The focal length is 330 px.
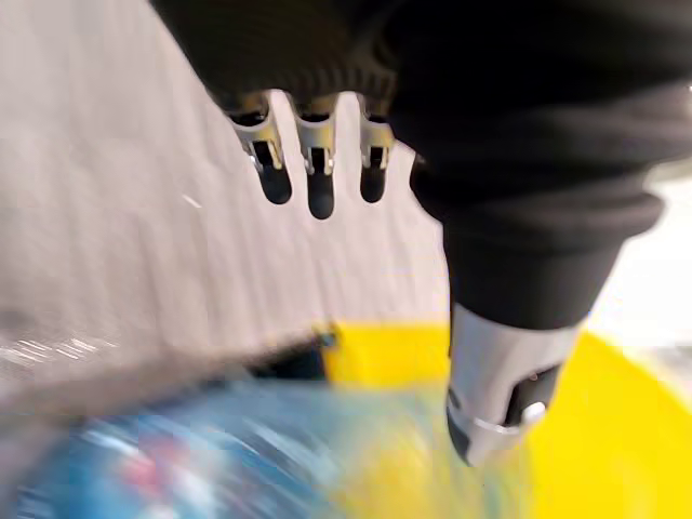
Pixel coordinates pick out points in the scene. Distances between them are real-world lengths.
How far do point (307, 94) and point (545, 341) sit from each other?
0.255 feet

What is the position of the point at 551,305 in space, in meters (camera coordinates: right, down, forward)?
(0.041, 0.008, 0.069)

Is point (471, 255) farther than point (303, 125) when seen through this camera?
No

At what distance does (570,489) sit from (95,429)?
28.9 cm

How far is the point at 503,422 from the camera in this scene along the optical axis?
101 mm

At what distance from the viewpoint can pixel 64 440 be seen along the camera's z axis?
16.9cm

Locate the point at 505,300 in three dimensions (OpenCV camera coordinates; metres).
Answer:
(0.031, 0.007, 0.069)

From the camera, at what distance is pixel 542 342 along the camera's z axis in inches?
3.07

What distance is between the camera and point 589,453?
0.226 meters

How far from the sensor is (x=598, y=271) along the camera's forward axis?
0.058 m

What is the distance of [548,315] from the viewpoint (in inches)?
2.80

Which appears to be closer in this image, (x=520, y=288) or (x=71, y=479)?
(x=520, y=288)

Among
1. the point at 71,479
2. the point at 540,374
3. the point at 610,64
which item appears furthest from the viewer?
the point at 71,479

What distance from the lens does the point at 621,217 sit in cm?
5.0

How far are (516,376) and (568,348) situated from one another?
0.048 ft

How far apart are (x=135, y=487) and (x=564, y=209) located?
0.202m

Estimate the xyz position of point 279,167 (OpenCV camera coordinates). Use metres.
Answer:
(-0.037, -0.050, 0.159)

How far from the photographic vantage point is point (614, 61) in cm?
3.8

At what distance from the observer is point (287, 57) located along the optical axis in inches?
2.42

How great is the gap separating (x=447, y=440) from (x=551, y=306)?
167 millimetres

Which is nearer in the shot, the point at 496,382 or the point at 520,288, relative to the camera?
the point at 520,288

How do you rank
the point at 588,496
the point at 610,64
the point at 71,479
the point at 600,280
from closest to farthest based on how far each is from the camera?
1. the point at 610,64
2. the point at 600,280
3. the point at 71,479
4. the point at 588,496

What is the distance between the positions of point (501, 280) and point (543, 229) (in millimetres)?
15
